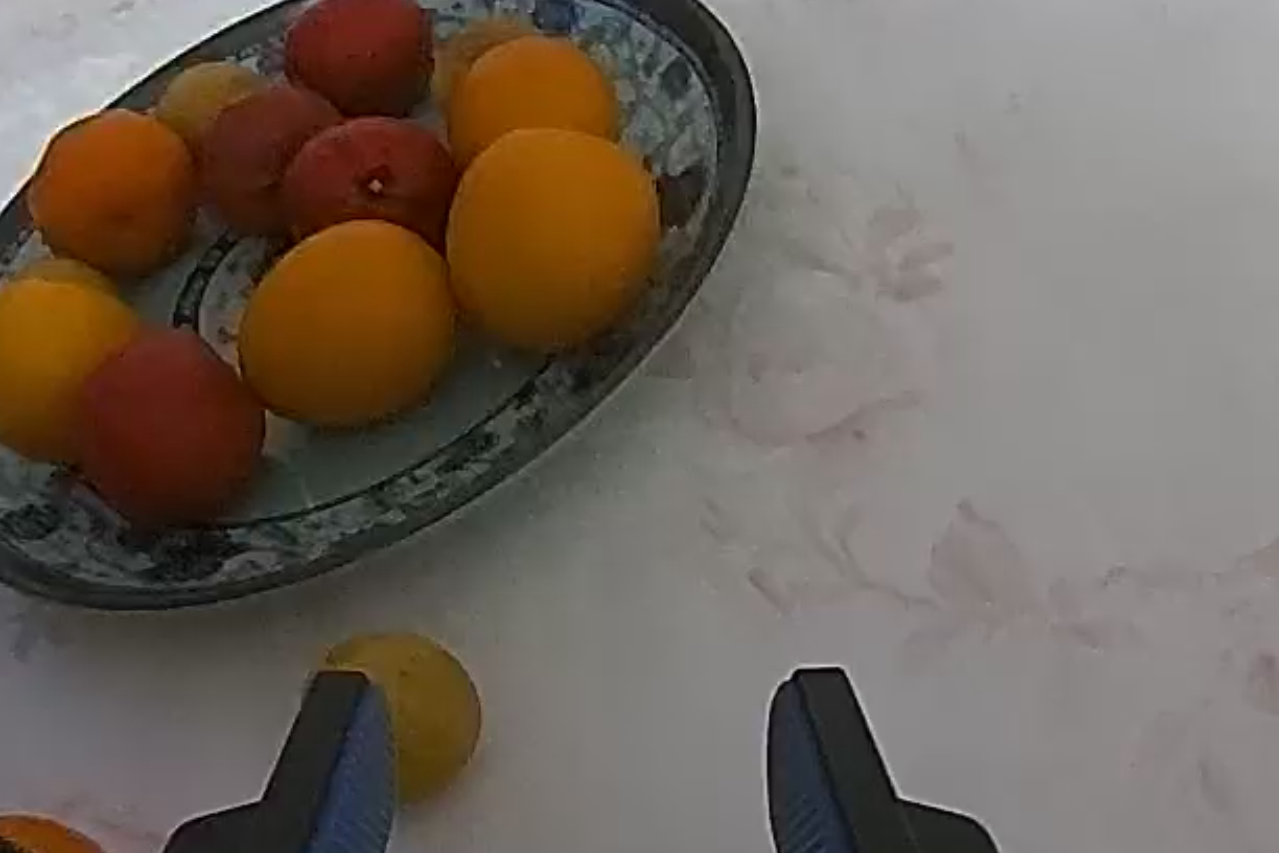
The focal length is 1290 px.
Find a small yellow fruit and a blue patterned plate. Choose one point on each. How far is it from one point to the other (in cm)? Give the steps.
Small yellow fruit: at (416, 674), depth ≈ 16.3 cm
Blue patterned plate: at (324, 504), depth ≈ 20.4 cm
Offset across the image ≈ 2.7 cm
Depth offset = 20.4 - 16.3 = 4.1 cm
Straight-line distance = √(offset across the image² + depth offset²) = √(2.7² + 4.1²) = 4.9 cm
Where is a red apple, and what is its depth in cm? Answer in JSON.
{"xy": [358, 42], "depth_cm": 25.7}
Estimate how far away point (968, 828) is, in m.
0.09
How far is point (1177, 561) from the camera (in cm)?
15.9
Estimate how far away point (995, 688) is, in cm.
15.7
